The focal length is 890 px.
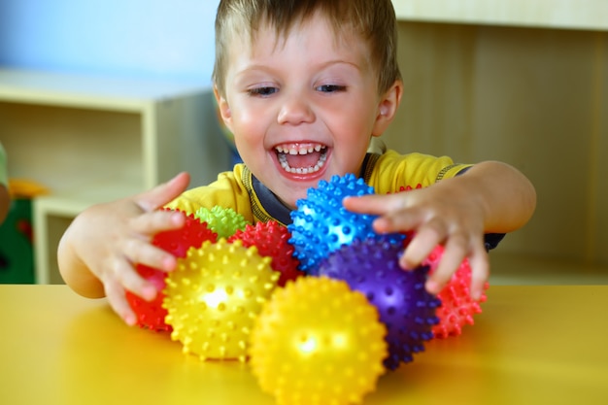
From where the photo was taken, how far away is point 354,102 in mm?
969

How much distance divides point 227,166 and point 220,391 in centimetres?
185

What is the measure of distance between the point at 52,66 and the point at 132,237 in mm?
2166

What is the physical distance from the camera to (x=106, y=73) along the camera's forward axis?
260 cm

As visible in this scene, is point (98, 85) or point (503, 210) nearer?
point (503, 210)

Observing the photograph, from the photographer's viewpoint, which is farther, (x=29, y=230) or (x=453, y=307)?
(x=29, y=230)

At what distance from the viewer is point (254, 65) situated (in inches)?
37.2

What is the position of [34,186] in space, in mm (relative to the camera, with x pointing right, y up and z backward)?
(-803, 46, -2650)

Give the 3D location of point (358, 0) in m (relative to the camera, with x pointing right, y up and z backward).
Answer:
(0.06, 0.22, -0.98)

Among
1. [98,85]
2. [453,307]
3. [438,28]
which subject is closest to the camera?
[453,307]

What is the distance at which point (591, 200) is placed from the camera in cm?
198

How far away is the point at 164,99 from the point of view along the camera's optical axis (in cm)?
215

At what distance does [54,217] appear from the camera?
237 cm

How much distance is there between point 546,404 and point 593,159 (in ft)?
4.85

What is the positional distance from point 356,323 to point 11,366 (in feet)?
0.88

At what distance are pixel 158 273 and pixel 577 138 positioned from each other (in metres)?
1.48

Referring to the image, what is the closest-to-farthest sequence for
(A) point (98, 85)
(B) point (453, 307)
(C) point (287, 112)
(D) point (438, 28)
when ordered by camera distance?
(B) point (453, 307) → (C) point (287, 112) → (D) point (438, 28) → (A) point (98, 85)

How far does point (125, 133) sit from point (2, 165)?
2.38ft

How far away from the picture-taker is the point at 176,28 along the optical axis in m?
2.47

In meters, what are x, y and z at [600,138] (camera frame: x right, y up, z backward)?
(0.64, 0.14, -1.93)

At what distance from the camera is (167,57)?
2506 mm

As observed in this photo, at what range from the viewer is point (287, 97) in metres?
0.94

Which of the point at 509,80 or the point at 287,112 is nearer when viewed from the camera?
the point at 287,112
